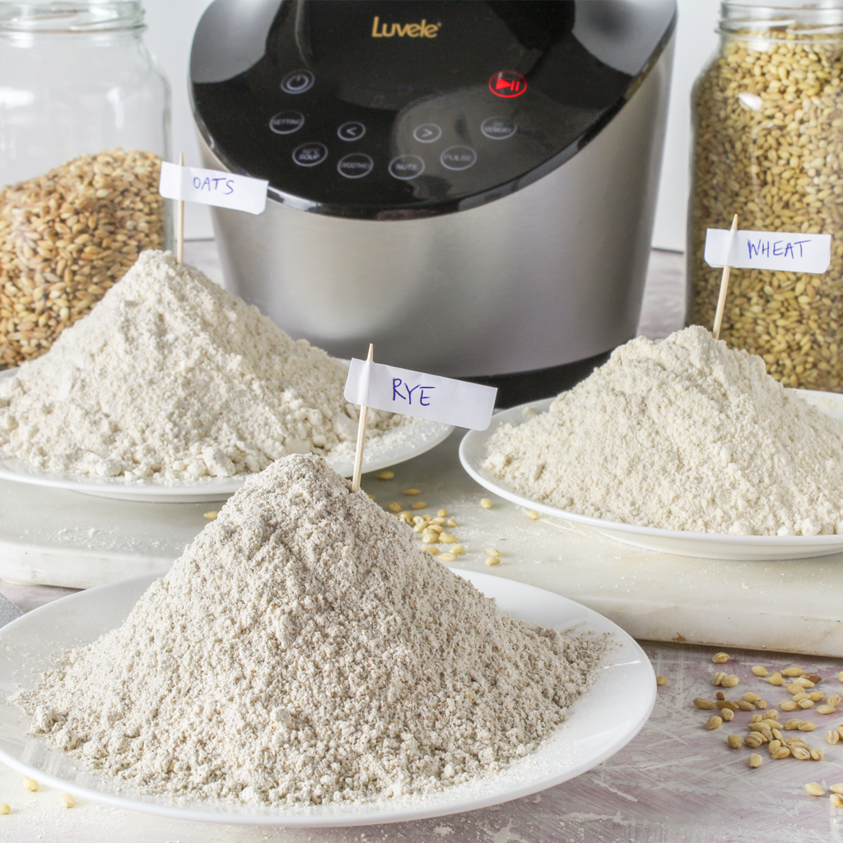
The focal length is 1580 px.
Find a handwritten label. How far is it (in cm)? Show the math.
Position in the image: (421, 395)
Edges: (346, 380), (493, 409)
Span in the image = √((493 - 346)² + (409 - 380)²) = 150 px
Physical span ≈ 5.0 cm
Distance = focal length · physical span / span in the image = 1580 · 5.0 / 150 = 52.7 cm
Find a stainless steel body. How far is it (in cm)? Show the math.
Position in the image: (472, 262)
Edges: (246, 300), (651, 225)
Span in the image = √((651 - 246)² + (300 - 225)²) = 412 px
Physical span ≈ 19.6 cm
Distance = focal length · physical span / span in the image = 1580 · 19.6 / 412 = 75.2 cm
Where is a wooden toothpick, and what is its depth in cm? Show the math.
Position in the image: (361, 434)
Edges: (355, 490), (370, 343)
Span in the image = √((370 - 355)² + (490 - 343)²) = 148 px
Physical span ≈ 4.9 cm
Distance = focal length · physical span / span in the image = 1580 · 4.9 / 148 = 52.3 cm
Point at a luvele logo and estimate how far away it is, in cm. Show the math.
Position in the image: (405, 30)
Edges: (372, 29), (438, 30)
Span in the image = √((438 - 372)² + (30 - 29)²) = 66 px
Physical span ≈ 3.1 cm
Distance = focal length · physical span / span in the image = 1580 · 3.1 / 66 = 74.2 cm
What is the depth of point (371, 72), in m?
0.736
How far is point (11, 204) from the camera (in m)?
0.784
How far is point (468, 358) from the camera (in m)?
0.761
